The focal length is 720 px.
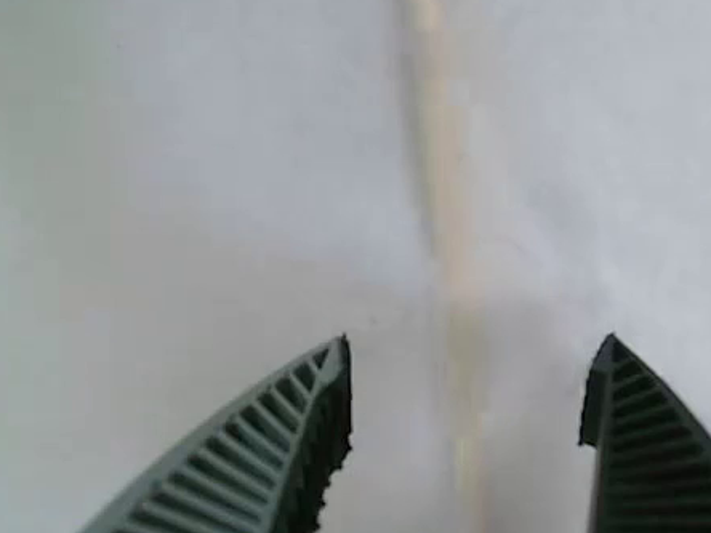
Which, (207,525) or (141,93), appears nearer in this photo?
(207,525)

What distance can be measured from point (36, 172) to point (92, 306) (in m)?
0.035

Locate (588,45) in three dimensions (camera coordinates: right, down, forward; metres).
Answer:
(0.043, -0.041, 0.132)

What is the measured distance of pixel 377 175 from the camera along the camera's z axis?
5.99 inches

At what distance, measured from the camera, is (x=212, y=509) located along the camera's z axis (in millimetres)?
92

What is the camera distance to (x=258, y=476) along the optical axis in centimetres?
9.8

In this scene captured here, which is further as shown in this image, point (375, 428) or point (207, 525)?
point (375, 428)

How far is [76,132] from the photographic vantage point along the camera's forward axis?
0.167 meters

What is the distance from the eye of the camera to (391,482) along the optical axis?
180 millimetres

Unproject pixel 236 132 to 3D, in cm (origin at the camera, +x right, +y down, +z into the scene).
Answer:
(-2.5, -2.9, 15.5)

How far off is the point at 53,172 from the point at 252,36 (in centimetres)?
6.1

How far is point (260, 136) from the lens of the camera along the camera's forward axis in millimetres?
155

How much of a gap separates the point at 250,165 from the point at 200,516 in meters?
0.085

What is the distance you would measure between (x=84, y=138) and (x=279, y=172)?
0.047 meters

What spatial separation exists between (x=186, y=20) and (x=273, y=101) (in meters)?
0.024

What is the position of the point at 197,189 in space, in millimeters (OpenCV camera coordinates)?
(-35, -17, 164)

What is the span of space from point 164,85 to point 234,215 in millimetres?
31

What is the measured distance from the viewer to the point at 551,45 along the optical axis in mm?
133

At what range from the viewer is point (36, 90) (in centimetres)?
16.7

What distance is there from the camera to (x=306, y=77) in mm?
147
